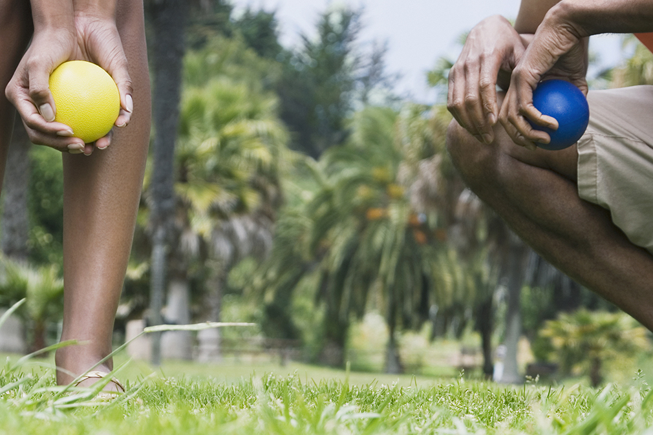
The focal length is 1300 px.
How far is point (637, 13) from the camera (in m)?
1.653
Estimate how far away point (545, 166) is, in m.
1.850
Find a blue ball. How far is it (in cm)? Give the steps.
Pixel: (562, 112)
Endpoints: (553, 79), (569, 145)
Apparent span = sqrt((569 - 553)^2 + (145 - 79)^2) = 68 px
True span ≈ 9.2 cm
Depth = focal length * true span / apparent span = 1300 * 9.2 / 68 = 175.9 cm
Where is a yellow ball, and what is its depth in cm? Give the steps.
Pixel: (85, 99)
Endpoints: (66, 62), (104, 136)
Apparent span = sqrt((104 - 66)^2 + (136 - 62)^2) = 83 px
True span ≈ 9.8 cm
Depth = focal length * true span / apparent span = 1300 * 9.8 / 83 = 153.5 cm
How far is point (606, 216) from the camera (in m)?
1.863
